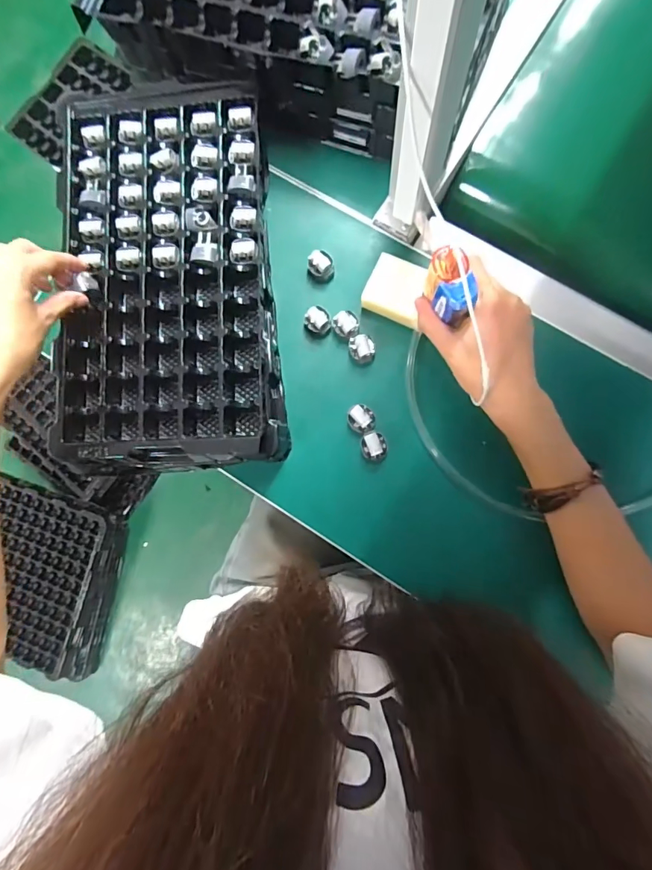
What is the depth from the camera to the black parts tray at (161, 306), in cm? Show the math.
Opposite edges: (138, 86), (176, 470)
Actual size across the view ≈ 38.0 cm
Apparent size = √((176 - 138)² + (470 - 86)²) = 386 px
Focal length ≈ 450 px
Distance = focal length · actual size / apparent size = 450 · 38.0 / 386 = 44.3 cm
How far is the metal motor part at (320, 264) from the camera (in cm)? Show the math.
Opposite edges: (320, 250), (320, 283)
Actual size across the view ≈ 3.4 cm
Apparent size = 283 - 250 = 33 px
Distance = focal length · actual size / apparent size = 450 · 3.4 / 33 = 46.4 cm
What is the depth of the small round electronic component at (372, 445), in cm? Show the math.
Opposite edges: (374, 430), (374, 463)
Actual size across the view ≈ 3.2 cm
Apparent size = 463 - 430 = 33 px
Distance = focal length · actual size / apparent size = 450 · 3.2 / 33 = 43.6 cm
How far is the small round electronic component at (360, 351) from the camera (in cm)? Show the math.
Opposite edges: (361, 333), (361, 365)
Actual size across the view ≈ 3.2 cm
Apparent size = 365 - 333 = 32 px
Distance = focal length · actual size / apparent size = 450 · 3.2 / 32 = 45.0 cm
